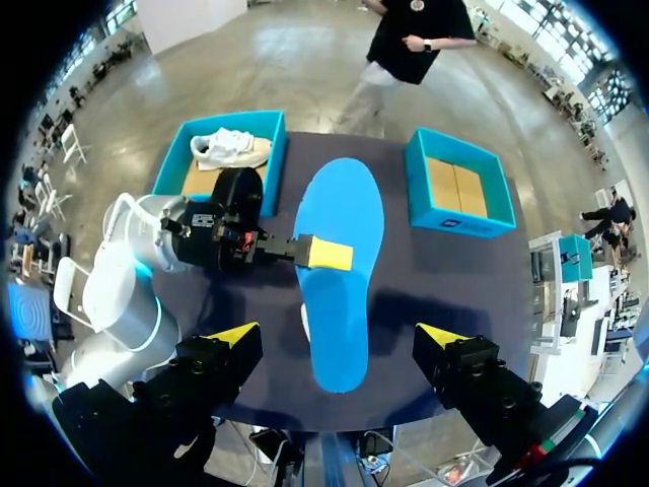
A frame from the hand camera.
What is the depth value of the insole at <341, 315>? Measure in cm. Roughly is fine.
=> Maybe 20 centimeters.
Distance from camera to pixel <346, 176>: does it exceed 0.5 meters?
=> No.
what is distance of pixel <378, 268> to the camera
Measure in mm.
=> Approximately 596 millimeters.
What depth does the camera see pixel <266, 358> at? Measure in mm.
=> It's about 506 millimeters away.
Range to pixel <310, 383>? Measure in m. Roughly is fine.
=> Estimated at 0.50 meters.
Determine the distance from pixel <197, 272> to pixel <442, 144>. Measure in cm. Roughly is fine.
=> My estimate is 90 centimeters.
